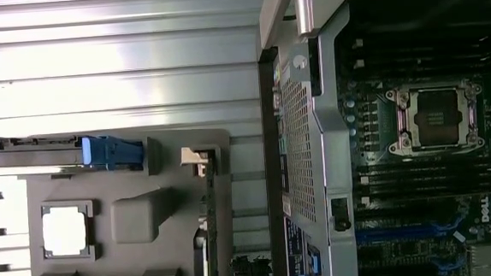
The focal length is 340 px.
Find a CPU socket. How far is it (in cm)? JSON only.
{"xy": [434, 112], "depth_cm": 34.3}
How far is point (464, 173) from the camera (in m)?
0.347
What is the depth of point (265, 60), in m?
0.335
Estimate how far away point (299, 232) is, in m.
0.349
